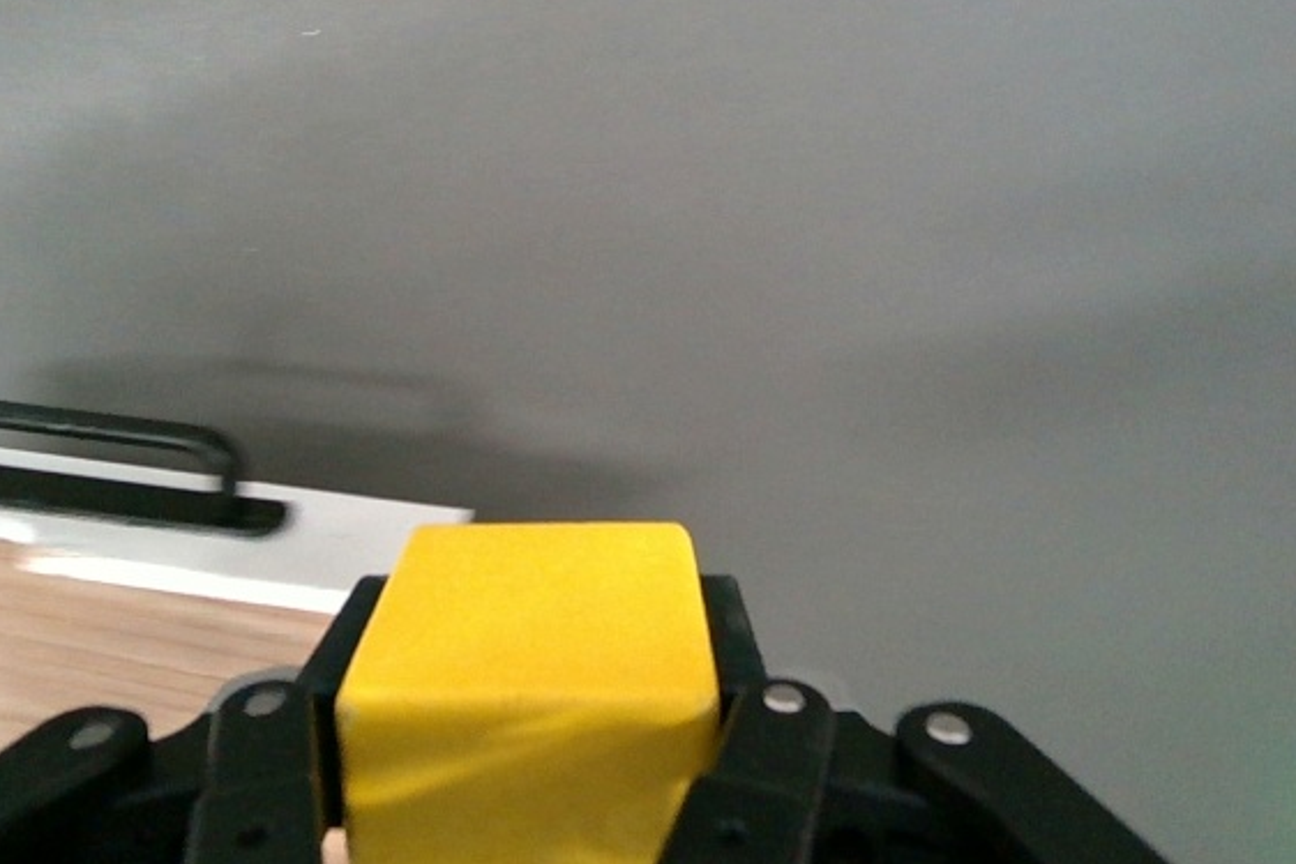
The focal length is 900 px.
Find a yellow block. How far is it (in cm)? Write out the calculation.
Pixel: (526, 706)
Endpoints: (340, 695), (716, 695)
Span in the image = 716 - 340 = 376 px
Real span ≈ 4.7 cm
Distance = focal length * real span / span in the image = 900 * 4.7 / 376 = 11.2 cm
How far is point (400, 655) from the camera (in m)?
0.116
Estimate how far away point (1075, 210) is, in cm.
43.8
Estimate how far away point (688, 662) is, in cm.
11.5
